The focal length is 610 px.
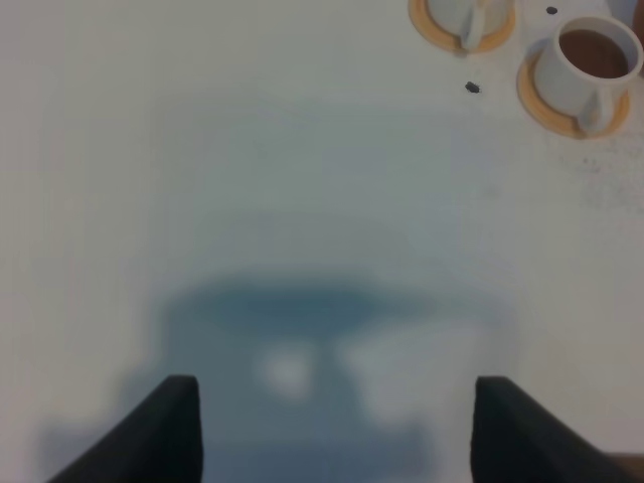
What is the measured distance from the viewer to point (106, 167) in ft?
1.214

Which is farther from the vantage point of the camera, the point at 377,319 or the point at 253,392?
the point at 377,319

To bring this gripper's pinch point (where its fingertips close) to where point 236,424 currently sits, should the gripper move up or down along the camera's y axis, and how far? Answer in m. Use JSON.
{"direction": "down", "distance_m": 0.062}

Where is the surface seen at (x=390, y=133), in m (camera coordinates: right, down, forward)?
(0.041, -0.073, 0.397)

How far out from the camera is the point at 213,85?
0.401 metres

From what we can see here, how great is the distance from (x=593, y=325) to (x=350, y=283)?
0.464 feet

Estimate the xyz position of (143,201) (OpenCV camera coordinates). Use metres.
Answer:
(-0.109, -0.026, 0.363)

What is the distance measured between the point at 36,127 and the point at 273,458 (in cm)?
24.4

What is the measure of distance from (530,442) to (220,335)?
25.7cm

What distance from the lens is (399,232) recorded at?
36.8cm

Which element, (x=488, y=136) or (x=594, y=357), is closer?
(x=594, y=357)

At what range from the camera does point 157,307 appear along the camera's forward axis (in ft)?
1.107

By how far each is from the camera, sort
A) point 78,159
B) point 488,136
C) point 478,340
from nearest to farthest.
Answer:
point 478,340 → point 78,159 → point 488,136

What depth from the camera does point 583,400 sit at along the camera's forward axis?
33.5 cm

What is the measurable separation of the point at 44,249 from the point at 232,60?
0.558 feet

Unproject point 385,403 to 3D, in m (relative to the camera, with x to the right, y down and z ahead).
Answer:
(0.031, 0.084, 0.326)

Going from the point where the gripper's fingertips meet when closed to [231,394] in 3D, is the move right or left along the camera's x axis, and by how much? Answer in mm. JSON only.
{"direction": "left", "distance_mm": 54}

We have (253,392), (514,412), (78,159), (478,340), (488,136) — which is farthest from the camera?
(488,136)

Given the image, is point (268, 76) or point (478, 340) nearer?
point (478, 340)

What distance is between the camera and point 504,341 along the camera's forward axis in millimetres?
346

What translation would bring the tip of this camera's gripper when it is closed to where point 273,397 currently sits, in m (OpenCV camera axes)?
(-0.032, 0.050, 0.199)

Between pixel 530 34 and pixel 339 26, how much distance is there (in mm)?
137

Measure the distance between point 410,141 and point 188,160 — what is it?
5.55 inches

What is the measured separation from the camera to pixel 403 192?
1.247 ft

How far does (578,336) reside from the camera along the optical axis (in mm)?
350

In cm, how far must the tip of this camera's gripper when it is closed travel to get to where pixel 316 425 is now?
20.5

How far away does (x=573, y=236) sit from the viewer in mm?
377
